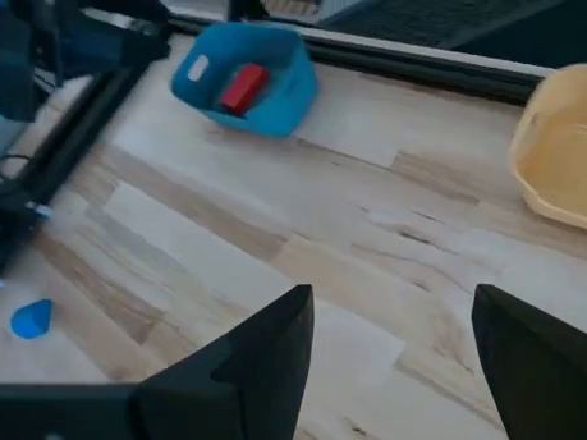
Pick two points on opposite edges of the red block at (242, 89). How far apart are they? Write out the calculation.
Actual size: about 6.9 cm
Edges: (228, 111), (260, 65)
Size in pixels = sqrt((260 - 228)^2 + (111 - 65)^2) = 56 px
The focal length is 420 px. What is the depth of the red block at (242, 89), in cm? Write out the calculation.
Depth = focal length * actual size / size in pixels = 420 * 6.9 / 56 = 51.8 cm
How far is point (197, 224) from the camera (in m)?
0.450
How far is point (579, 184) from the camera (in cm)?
31.4
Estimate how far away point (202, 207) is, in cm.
45.7
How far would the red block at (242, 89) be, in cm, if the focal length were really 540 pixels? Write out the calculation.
Depth = focal length * actual size / size in pixels = 540 * 6.9 / 56 = 66.5 cm
